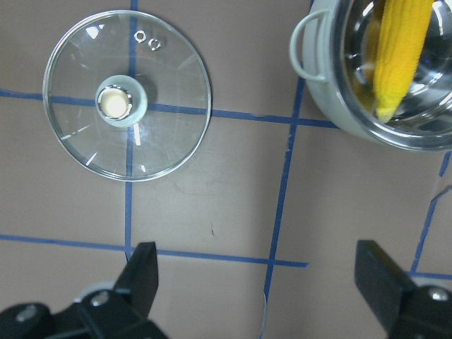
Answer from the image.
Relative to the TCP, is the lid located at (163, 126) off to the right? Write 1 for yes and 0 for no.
0
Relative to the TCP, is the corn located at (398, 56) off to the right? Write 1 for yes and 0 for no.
1
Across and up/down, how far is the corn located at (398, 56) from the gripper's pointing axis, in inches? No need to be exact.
7 in right, 5 in up
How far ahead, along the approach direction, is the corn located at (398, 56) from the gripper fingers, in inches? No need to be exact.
10 in
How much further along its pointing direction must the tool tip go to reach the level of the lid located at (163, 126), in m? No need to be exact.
0.34 m
